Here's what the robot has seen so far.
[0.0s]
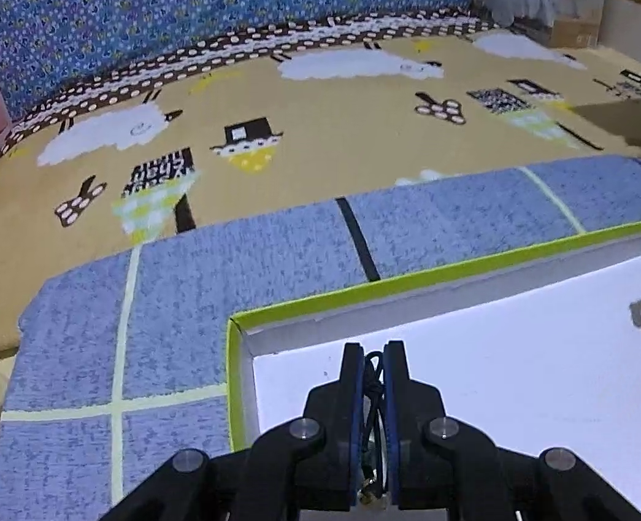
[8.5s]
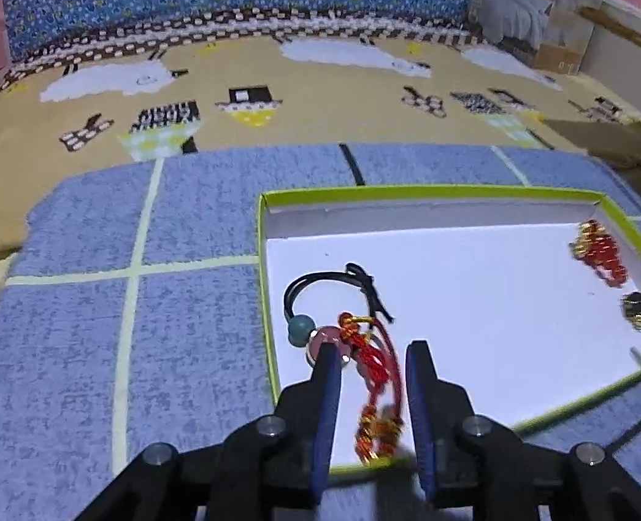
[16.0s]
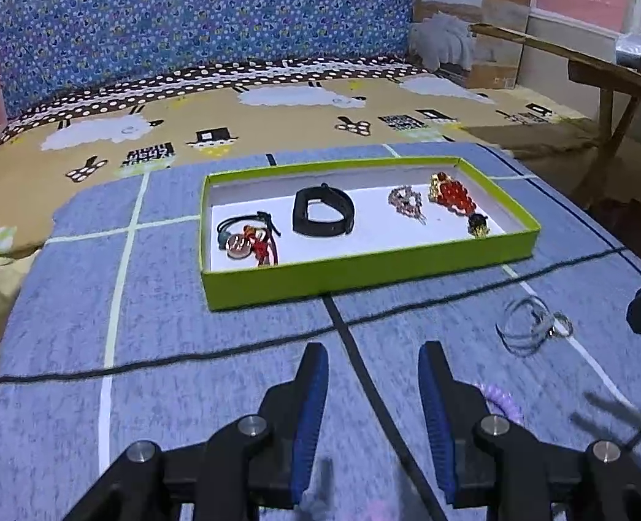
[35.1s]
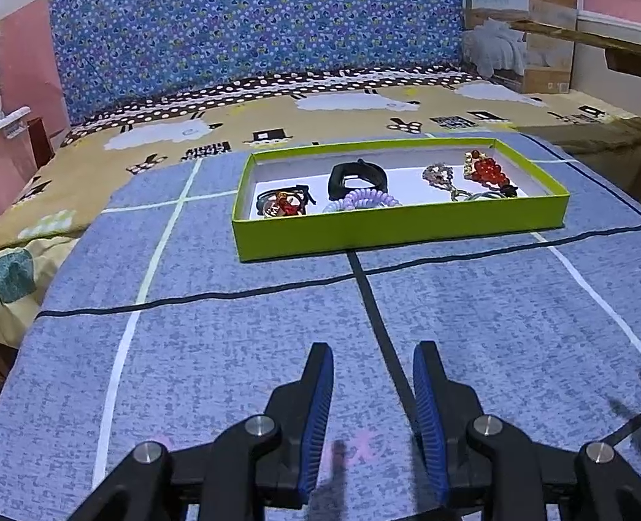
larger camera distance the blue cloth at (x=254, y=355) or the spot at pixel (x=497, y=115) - The spot at pixel (x=497, y=115).
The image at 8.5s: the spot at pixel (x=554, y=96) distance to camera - 78 centimeters.
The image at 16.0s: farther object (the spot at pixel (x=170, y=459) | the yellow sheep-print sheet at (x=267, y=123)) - The yellow sheep-print sheet at (x=267, y=123).
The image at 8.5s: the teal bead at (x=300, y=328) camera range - 17 centimeters.
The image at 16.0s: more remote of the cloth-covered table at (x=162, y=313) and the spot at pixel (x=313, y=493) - The cloth-covered table at (x=162, y=313).
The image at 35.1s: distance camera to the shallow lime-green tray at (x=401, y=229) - 27 centimeters.
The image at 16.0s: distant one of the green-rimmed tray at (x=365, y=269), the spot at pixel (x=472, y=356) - The green-rimmed tray at (x=365, y=269).
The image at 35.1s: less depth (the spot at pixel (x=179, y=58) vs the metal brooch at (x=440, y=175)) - The metal brooch at (x=440, y=175).
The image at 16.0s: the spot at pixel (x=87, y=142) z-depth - 73 centimeters.
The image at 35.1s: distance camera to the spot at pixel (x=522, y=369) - 17 centimeters.
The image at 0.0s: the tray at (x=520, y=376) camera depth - 16 centimeters.
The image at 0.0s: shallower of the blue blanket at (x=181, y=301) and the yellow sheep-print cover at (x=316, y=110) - The blue blanket.
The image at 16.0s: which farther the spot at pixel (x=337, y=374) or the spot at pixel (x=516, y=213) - The spot at pixel (x=516, y=213).
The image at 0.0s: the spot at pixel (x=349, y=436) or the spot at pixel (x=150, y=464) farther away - The spot at pixel (x=150, y=464).
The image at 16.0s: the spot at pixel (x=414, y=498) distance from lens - 15 centimeters.
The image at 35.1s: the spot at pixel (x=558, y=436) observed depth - 14 centimeters.
